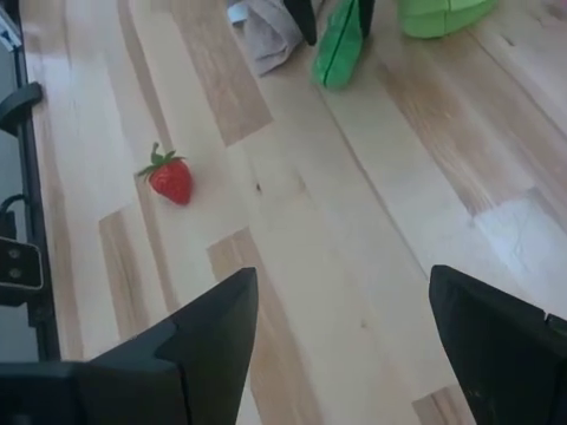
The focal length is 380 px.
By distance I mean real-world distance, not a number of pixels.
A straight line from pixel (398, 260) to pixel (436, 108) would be 117 mm long.
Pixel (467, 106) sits 264 mm from the camera.
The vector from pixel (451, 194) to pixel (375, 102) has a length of 94 mm.
